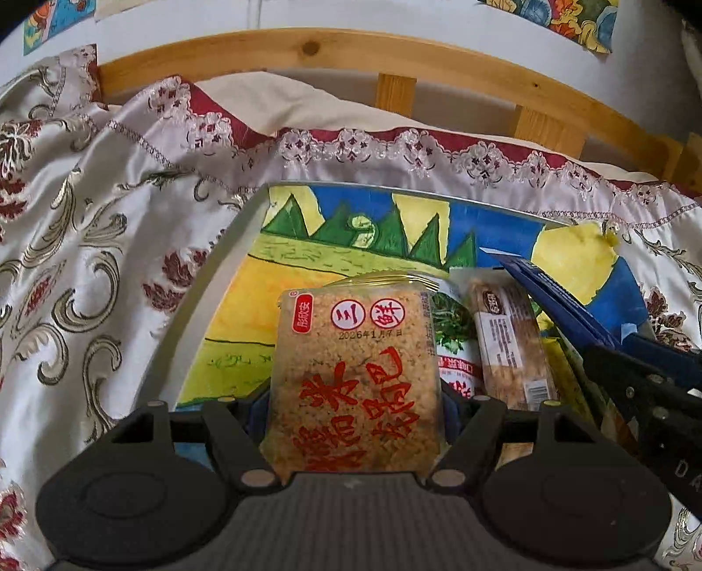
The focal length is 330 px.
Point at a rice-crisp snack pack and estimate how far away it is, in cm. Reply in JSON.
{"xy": [355, 377], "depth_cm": 12.6}
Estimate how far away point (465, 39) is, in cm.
31.7
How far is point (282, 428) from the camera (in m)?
0.118
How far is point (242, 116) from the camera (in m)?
0.278
